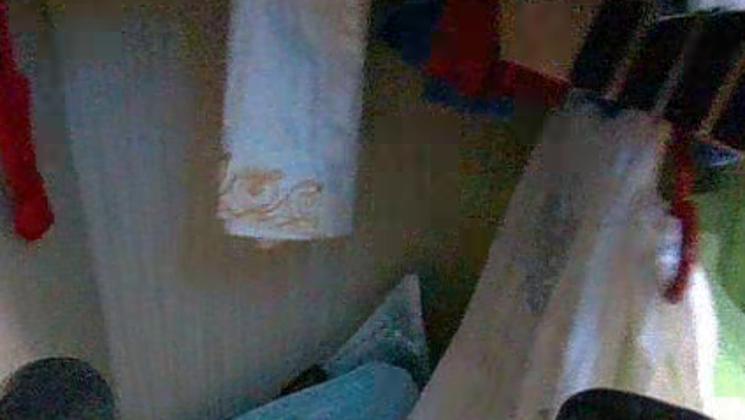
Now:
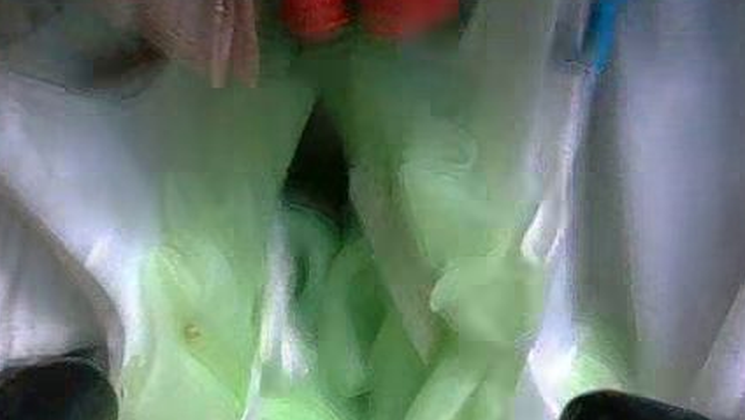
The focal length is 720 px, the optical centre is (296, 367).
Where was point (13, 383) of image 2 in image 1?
on the gripper
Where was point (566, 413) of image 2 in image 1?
on the gripper
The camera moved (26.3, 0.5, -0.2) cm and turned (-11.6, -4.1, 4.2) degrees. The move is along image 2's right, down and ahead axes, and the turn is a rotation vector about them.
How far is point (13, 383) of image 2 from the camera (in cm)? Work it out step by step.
In image 1: it moves with the camera, so can't triangulate
Estimated depth: about 8.9 cm
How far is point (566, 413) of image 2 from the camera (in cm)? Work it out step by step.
In image 1: it moves with the camera, so can't triangulate
Estimated depth: about 10.4 cm
